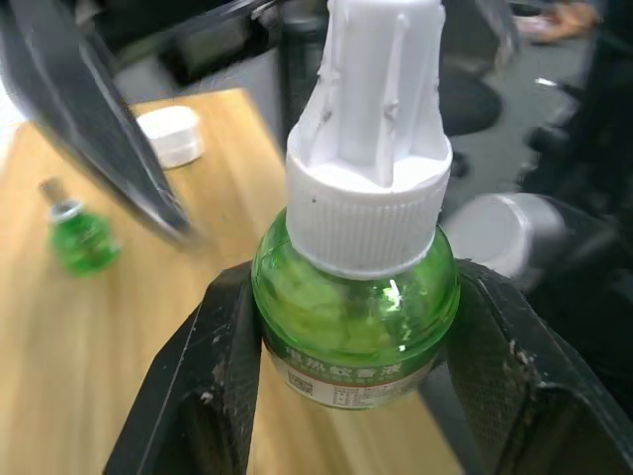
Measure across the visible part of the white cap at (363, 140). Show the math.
Actual span ≈ 2.5 cm
Opposite edges: (288, 140), (446, 140)
Apparent span = 446 − 288 = 158 px
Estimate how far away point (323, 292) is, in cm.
6.5
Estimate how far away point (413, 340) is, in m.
0.067
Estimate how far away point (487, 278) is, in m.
0.075
